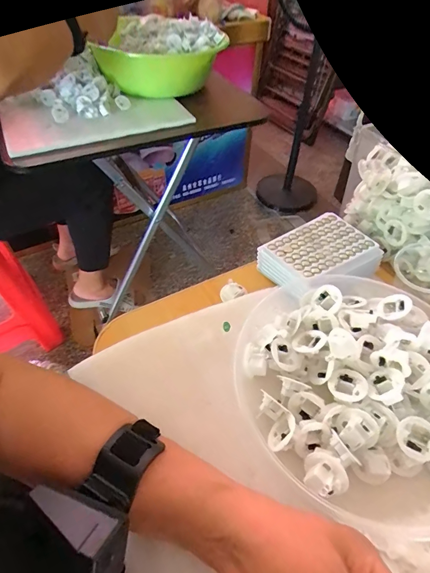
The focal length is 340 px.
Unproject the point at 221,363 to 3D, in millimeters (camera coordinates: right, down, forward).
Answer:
(7, 78, 342)

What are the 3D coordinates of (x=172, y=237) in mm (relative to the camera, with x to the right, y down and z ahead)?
(-173, -200, 1396)

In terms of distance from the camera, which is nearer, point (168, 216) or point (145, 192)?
point (168, 216)

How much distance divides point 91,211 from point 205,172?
0.656m

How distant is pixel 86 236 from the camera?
3.939 ft

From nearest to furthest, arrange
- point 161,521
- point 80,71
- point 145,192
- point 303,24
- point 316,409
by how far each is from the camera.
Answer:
1. point 161,521
2. point 316,409
3. point 80,71
4. point 145,192
5. point 303,24

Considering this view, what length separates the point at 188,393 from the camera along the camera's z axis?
33.4 cm

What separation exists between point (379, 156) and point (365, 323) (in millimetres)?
233

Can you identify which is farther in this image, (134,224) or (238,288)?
(134,224)

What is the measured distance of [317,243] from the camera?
1.397 feet

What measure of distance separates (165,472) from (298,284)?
231 mm

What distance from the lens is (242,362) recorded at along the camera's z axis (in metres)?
0.313

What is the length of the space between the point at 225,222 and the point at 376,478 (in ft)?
4.525

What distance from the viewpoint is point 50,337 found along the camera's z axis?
125.3cm

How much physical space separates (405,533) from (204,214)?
4.800ft

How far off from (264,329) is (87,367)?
7.02 inches

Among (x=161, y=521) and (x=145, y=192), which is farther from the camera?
(x=145, y=192)

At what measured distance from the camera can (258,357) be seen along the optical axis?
1.041 feet

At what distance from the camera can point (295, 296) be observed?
370mm

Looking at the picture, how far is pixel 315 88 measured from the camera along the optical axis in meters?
1.864

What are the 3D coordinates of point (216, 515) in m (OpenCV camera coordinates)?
(0.001, 0.144, 0.215)

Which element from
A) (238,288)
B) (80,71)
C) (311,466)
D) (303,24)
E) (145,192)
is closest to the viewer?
(311,466)

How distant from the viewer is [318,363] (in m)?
0.332
